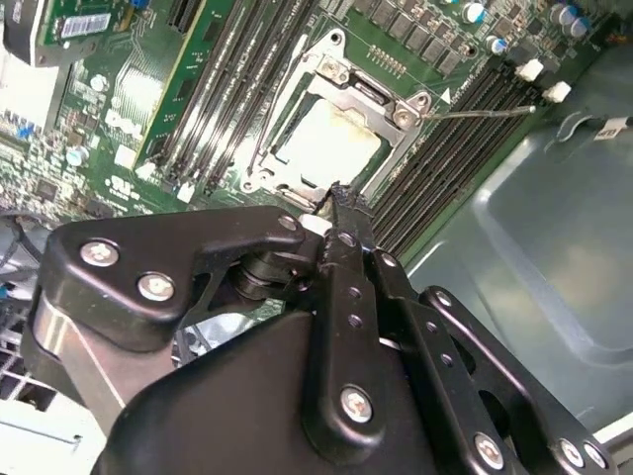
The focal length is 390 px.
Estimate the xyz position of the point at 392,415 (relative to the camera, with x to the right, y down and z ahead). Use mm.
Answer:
(14, 33, 72)

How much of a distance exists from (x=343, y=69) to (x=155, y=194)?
0.13m

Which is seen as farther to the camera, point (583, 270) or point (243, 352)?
point (583, 270)

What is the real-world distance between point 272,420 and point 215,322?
10.42 inches

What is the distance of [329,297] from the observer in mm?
87

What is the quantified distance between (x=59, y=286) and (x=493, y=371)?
0.320ft

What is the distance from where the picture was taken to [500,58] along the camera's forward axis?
0.640 ft

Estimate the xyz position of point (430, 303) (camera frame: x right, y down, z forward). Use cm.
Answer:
(3.4, 2.0, 11.4)

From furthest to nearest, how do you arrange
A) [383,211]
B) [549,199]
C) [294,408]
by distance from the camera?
[383,211] → [549,199] → [294,408]

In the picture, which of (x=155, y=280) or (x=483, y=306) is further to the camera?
(x=483, y=306)

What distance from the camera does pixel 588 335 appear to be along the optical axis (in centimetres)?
14.4

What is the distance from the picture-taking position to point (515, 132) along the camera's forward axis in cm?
21.9

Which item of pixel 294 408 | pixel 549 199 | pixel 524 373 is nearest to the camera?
pixel 294 408

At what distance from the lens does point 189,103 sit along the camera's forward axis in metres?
0.20

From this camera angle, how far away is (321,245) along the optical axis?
0.12 metres

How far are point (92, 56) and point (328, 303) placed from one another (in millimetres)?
191

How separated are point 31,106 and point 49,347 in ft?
0.60

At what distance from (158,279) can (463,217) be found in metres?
0.21

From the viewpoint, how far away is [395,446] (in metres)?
0.07

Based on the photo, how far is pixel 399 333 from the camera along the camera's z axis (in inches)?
3.73

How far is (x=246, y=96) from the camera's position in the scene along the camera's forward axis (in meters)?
0.20

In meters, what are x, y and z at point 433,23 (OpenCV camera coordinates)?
(0.058, -0.103, 0.189)

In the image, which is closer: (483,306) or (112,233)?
(112,233)
